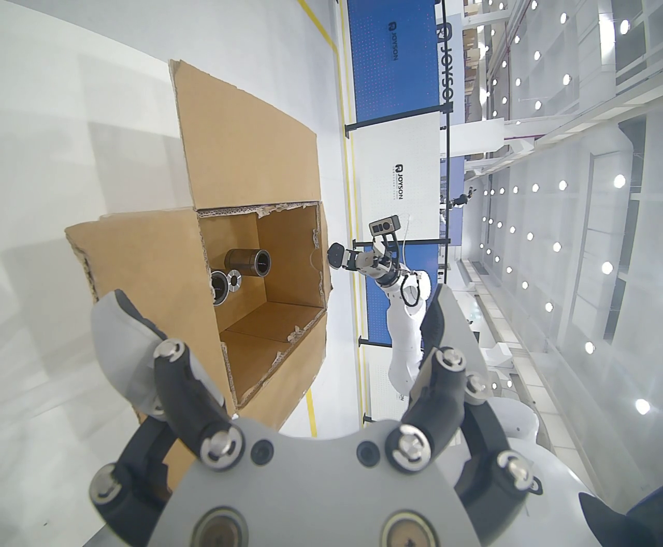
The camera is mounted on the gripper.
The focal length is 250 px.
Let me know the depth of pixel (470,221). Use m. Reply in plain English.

That's 6.45 m.

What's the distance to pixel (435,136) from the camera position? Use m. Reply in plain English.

Close to 2.63 m.

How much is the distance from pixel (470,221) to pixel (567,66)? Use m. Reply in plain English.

I'd say 3.52 m.

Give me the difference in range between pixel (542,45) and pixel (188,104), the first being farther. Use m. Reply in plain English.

by 3.87 m

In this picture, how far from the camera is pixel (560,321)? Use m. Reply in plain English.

It's about 4.73 m away.

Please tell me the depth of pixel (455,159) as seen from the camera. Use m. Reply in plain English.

Pixel (455,159) sits about 3.96 m away.

